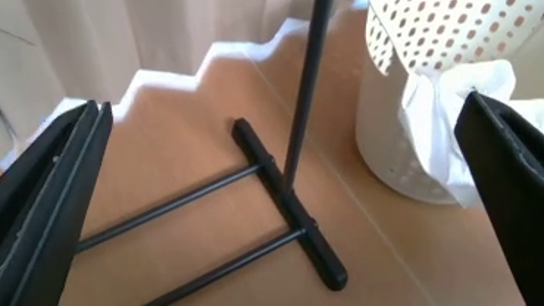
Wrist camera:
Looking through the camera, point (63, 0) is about 81.9 cm away.
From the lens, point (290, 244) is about 94.7 cm away.
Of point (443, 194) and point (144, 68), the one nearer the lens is point (443, 194).
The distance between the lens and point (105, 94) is 102.6 cm.
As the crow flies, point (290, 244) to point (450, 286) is 30.7 cm.
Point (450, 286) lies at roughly 92.5 cm from the camera.
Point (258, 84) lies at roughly 117.0 cm from the camera.
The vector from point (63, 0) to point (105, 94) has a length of 25.0 cm.
